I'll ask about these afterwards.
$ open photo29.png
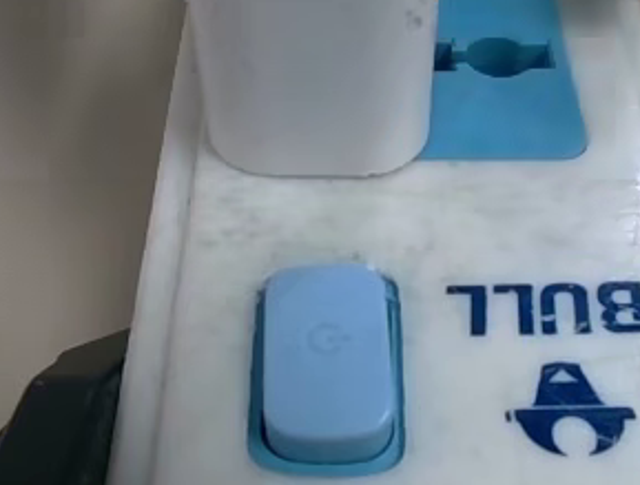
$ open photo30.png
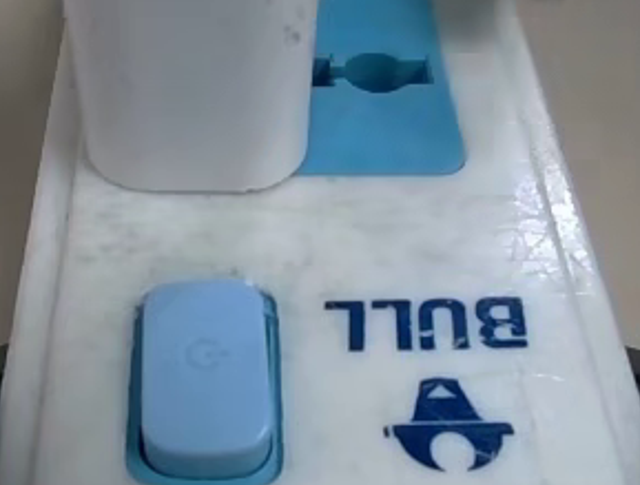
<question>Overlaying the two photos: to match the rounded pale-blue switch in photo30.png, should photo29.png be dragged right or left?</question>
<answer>Left.</answer>
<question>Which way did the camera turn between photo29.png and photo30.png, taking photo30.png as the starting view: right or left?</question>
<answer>Left.</answer>
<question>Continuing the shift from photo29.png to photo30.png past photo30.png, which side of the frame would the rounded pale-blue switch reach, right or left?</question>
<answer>Left.</answer>
